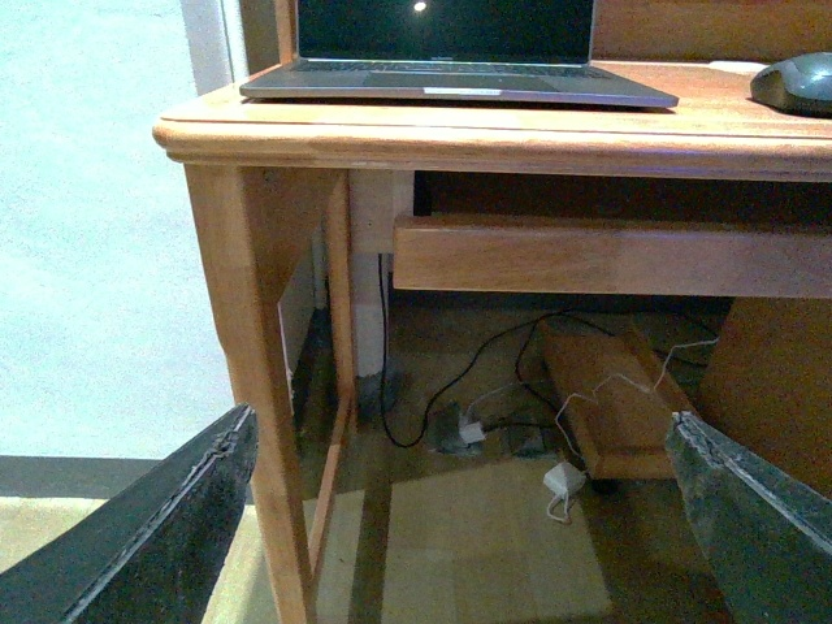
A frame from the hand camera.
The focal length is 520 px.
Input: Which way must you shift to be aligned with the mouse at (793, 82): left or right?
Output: Right.
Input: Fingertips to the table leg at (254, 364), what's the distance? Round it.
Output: Around 33 cm.
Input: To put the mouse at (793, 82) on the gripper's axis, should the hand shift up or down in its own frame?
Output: Up.
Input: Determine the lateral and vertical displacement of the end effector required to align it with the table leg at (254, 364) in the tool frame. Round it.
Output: 13 cm left, then 16 cm down.
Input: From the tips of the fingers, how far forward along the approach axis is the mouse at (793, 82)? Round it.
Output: Around 32 cm.
